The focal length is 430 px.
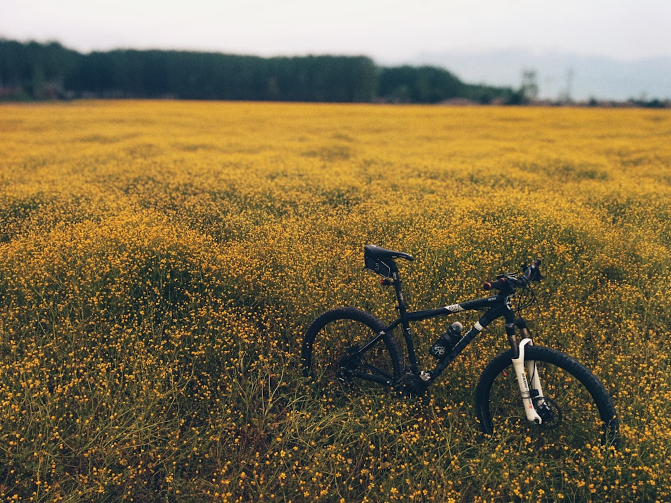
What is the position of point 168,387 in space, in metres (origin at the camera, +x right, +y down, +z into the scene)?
(-1.47, 1.19, 3.79)

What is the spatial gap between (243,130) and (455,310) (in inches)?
898

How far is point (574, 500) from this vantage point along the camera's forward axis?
8.88ft

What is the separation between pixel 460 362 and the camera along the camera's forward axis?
12.7 feet

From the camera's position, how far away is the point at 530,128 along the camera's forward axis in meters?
25.2

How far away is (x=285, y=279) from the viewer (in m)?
5.10

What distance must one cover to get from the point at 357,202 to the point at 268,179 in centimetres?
286

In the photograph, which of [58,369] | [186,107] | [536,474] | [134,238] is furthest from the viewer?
[186,107]

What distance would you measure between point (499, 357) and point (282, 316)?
241cm

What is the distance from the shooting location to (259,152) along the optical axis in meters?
16.0

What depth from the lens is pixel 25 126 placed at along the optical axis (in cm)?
2511

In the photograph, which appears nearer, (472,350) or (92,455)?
(92,455)

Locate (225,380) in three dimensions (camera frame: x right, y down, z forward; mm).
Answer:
(-981, 1147, 3837)

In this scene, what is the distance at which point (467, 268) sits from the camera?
5318 mm

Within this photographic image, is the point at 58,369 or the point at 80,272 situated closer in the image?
the point at 58,369

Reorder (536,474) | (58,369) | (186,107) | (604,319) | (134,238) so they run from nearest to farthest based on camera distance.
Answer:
(536,474) < (58,369) < (604,319) < (134,238) < (186,107)

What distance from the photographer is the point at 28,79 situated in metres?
78.2

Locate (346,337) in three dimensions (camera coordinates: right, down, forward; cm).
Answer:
(11, 85, 425)

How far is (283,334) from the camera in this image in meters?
4.56

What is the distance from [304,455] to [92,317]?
2716 mm

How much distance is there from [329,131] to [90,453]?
21621 mm

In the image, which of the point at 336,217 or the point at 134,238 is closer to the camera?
the point at 134,238

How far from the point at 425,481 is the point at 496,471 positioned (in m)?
0.52
